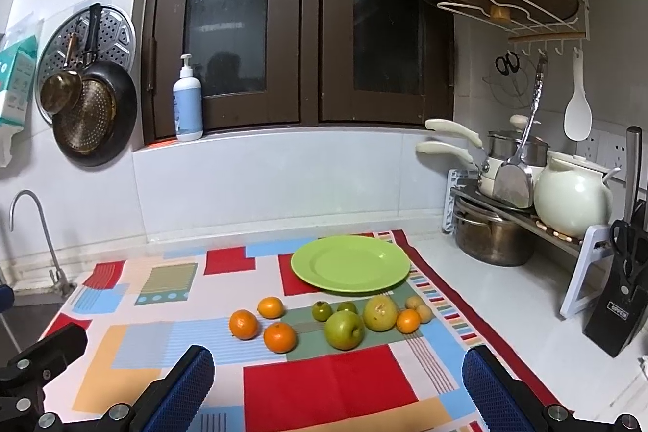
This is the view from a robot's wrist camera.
The green apple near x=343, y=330 is the target; the vertical direction the soap bottle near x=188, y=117 needs to travel in the image is down.
The direction the soap bottle must move sideways to be horizontally centred in the image is right.
Which way the soap bottle moves to reach the green apple, left or right in the image: right.
